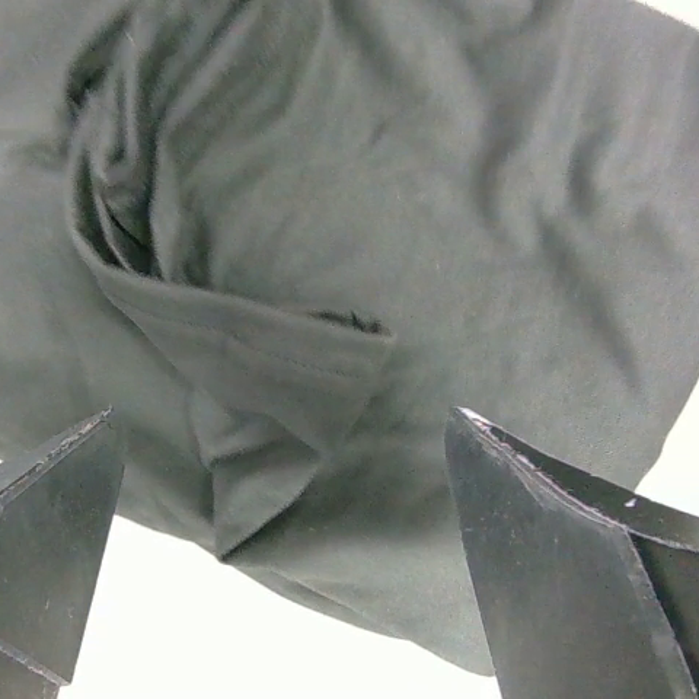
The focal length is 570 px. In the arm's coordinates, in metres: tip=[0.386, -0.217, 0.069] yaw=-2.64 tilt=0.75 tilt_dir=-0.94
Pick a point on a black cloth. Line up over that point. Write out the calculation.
Black cloth: pixel (286, 229)
Going straight down, the gripper lands at: (293, 401)
Gap right in the image ≈ -0.003 m
Gap up in the image ≈ 0.052 m
Image right, in the arm's axes = (cos(yaw), sin(yaw)) = (cos(-2.64), sin(-2.64)) = (-0.877, -0.481)
Image up, in the arm's axes = (-sin(yaw), cos(yaw)) = (0.481, -0.877)
Move = gap right × image right + gap up × image up = -0.003 × (-0.877, -0.481) + 0.052 × (0.481, -0.877) = (0.028, -0.044) m
New position = tip + move = (0.386, -0.217) + (0.028, -0.044) = (0.414, -0.261) m
Length of the move = √(0.028² + (-0.044)²) = 0.052 m
Lined up to begin with (within 0.02 m)? 0.052 ≥ 0.02, so no
